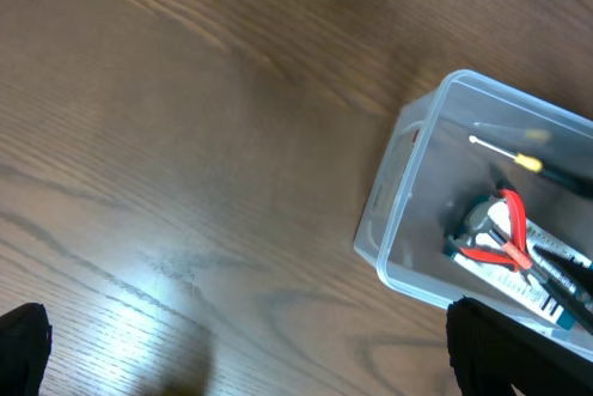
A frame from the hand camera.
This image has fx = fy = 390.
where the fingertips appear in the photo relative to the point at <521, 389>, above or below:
above
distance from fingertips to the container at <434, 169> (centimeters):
36
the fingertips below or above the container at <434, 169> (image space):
below
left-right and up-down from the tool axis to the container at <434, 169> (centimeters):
18 to the right, then 9 down
